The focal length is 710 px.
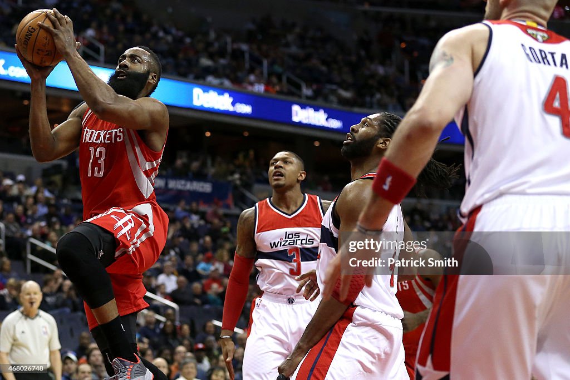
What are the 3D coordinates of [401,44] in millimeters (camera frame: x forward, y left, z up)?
(30750, -5041, 6310)

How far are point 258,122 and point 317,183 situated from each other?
391 cm

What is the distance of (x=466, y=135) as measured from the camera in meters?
2.67

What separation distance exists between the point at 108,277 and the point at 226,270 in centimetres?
1228

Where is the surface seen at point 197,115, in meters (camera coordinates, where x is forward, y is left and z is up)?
(21.88, 2.71, 2.30)

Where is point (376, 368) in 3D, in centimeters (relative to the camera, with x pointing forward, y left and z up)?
(403, -52, -101)

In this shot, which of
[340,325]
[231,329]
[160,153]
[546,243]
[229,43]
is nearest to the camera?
[546,243]

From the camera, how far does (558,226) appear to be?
244 centimetres

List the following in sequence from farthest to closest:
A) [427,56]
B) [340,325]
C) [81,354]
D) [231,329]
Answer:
[427,56]
[81,354]
[231,329]
[340,325]

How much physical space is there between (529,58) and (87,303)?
9.38ft

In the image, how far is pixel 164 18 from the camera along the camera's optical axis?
85.3ft

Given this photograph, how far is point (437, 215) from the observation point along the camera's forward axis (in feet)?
84.3

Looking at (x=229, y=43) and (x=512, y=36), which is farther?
(x=229, y=43)

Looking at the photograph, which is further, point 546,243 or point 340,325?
point 340,325

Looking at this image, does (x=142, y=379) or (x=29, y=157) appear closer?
(x=142, y=379)

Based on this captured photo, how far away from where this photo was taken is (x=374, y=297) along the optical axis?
4.09m

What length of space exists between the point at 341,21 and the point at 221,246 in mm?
16863

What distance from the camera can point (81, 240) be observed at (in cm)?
417

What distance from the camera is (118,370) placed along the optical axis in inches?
164

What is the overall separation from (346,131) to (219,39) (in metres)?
5.88

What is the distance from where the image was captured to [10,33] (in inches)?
738

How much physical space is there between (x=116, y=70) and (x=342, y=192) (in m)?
2.00

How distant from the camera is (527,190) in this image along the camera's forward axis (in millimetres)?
2488
